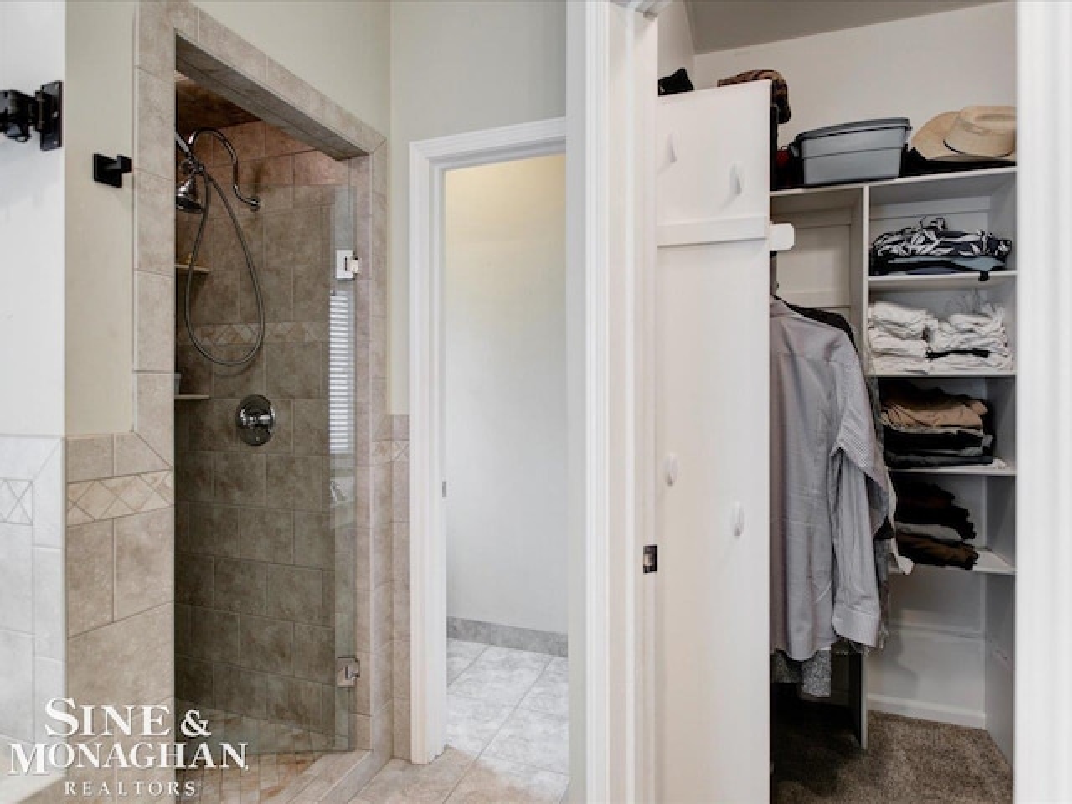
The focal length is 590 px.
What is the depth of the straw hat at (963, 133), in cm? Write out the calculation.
Opposite edges: (910, 139), (1016, 138)
Physical size ≈ 36.6 cm
Size in pixels = √((1016 - 910)² + (139 - 138)²) = 106 px
Depth = focal length · physical size / size in pixels = 590 · 36.6 / 106 = 203.7 cm
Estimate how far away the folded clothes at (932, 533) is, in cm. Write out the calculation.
Opposite edges: (896, 526), (974, 537)
Physical size ≈ 29.1 cm
Size in pixels = √((974 - 896)² + (537 - 526)²) = 79 px
Depth = focal length · physical size / size in pixels = 590 · 29.1 / 79 = 217.3 cm
